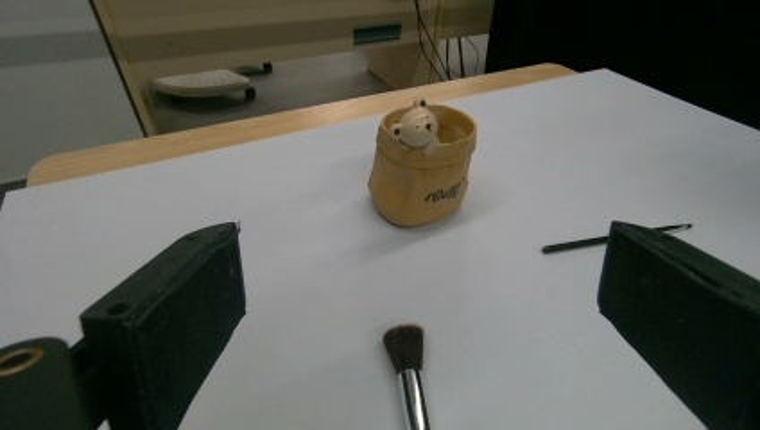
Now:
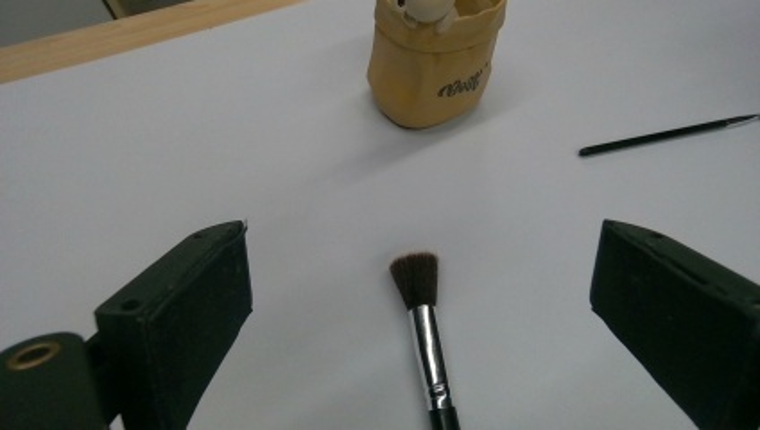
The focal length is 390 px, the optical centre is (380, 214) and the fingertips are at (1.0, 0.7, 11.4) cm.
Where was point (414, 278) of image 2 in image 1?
[403, 346]
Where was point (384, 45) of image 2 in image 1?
[382, 162]
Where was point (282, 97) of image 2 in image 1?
[296, 199]
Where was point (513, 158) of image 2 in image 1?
[488, 253]
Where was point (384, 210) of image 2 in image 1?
[379, 291]
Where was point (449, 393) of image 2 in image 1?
out of view
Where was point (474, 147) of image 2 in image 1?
[455, 243]
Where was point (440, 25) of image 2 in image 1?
[425, 149]
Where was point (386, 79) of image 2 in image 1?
[383, 188]
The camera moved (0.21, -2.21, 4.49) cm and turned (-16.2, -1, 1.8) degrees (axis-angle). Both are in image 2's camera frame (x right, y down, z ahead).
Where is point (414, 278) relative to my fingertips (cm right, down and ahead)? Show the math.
Match in image 1: (403, 346)
Lens distortion: small
Without the rotation = (403, 346) rotated by (16.2, 1, -1.8) degrees = (411, 230)
Parallax in y = 230 - 278 = -48 px
Pixels from centre = 230 - 214 = 16 px
Depth = (focal length × move down - pixels from centre × move ahead) / parallax = (390 × (-2.21) - 16 × 4.49) / (-48) = (-861.9 - 71.84) / (-48) = -933.74 / (-48) = 19.5 cm
Right of the camera = (x - centre x) × depth / focal length = (414 - 380) × 19.5 / 390 = 1.7 cm
Down from the camera = (y - centre y) × depth / focal length = (278 - 214) × 19.5 / 390 = 3.2 cm
From the fingertips = (right, down, depth) - fingertips = (1.7, 3.2, 19.5) - (1.0, 0.7, 11.4) = (0.7, 2.5, 8.1) cm
Is that point where the fingertips would close? no
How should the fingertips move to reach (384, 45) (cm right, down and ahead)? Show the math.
Match in image 1: (382, 162)
Lens distortion: small
Without the rotation = (382, 162) rotated by (16.2, 1, -1.8) degrees = (386, 42)
Parallax in y = 42 - 45 = -3 px, too small to triangulate
Estimated depth ≈ 23.6 cm
Right of the camera = (x - centre x) × depth / focal length = (384 - 380) × 23.6 / 390 = 0.2 cm
Down from the camera = (y - centre y) × depth / focal length = (45 - 214) × 23.6 / 390 = -10.2 cm
From the fingertips = (right, down, depth) - fingertips = (0.2, -10.2, 23.6) - (1.0, 0.7, 11.4) = (-0.8, -10.9, 12.2) cm
Is that point where the fingertips would close? no
